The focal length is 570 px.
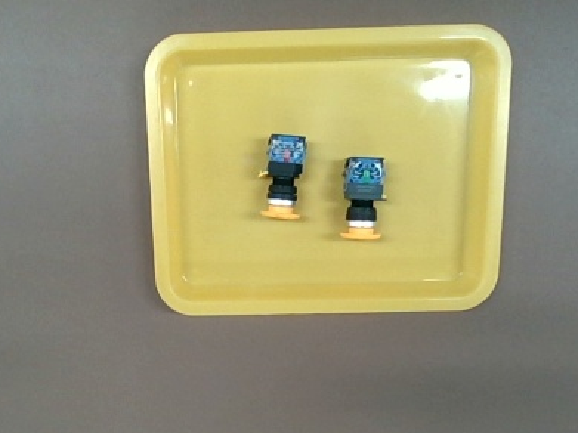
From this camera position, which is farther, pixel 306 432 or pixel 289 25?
pixel 306 432

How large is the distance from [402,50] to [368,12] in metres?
0.05

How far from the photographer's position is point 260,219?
579 mm

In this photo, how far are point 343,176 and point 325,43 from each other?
0.12m

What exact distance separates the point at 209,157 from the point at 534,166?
0.32 m

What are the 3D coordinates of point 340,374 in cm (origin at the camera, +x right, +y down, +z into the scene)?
(5.4, 16.7, 59.7)

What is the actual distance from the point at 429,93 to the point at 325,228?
0.16 m

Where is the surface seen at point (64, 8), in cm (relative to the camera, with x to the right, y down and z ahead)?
(-21.4, -19.8, 54.5)

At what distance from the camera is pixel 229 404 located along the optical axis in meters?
0.59

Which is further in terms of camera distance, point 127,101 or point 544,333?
point 544,333

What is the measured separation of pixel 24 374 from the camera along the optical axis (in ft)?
1.89

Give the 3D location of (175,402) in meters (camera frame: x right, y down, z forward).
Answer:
(-0.122, 0.200, 0.589)

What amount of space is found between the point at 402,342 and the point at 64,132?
1.324ft

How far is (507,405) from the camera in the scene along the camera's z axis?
611mm

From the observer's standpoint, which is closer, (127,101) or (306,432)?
(127,101)

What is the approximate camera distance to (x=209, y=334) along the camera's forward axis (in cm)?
58.5

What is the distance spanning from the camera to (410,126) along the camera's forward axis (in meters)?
0.58

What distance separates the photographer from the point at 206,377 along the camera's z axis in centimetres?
58.9

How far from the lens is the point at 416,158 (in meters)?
0.58

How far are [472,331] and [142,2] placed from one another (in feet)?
1.51

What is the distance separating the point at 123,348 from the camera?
58.0 centimetres
